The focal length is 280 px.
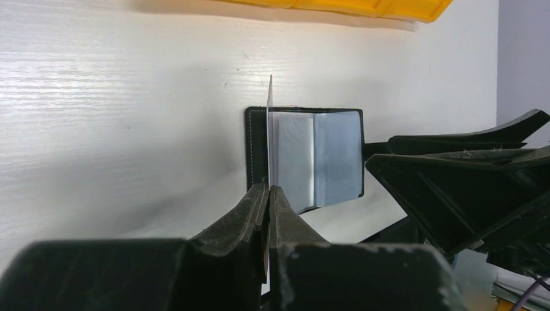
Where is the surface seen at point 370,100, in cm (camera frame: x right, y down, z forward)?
(11.2, -7.1, 34.2)

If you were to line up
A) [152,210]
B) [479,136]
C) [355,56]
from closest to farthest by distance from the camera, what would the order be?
[152,210] < [479,136] < [355,56]

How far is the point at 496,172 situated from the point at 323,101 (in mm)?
168

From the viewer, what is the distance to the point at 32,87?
15.6 centimetres

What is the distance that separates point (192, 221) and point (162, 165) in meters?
0.050

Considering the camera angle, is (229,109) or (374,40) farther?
(374,40)

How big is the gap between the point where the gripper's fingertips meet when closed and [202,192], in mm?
90

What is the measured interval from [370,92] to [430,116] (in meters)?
0.156

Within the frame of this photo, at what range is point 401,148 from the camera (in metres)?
0.273

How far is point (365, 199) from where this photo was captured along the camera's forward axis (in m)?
0.350

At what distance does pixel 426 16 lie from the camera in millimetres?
339

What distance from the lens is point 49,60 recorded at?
0.160 metres

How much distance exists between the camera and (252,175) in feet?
0.796

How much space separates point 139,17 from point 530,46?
734 millimetres

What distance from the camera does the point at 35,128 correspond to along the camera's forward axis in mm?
158

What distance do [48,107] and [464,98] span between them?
1.944 ft

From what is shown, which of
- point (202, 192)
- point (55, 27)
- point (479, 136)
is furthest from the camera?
point (479, 136)

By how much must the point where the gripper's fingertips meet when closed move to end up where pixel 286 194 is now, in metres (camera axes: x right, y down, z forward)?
(0.012, 0.016, 0.109)

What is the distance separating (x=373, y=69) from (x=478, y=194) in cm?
21.6

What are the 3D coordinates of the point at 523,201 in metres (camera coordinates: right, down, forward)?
(0.138, 0.024, 0.157)

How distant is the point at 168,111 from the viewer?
0.659ft

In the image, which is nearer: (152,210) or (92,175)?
(92,175)

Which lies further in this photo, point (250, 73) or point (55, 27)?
point (250, 73)

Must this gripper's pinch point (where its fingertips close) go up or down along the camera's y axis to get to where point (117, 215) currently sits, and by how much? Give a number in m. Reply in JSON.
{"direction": "down", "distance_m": 0.021}

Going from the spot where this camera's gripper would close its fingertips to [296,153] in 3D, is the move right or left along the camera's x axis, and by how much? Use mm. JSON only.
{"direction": "right", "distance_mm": 21}

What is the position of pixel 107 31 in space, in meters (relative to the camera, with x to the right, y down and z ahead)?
(-0.108, -0.080, 0.176)

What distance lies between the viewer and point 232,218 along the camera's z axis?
0.096m
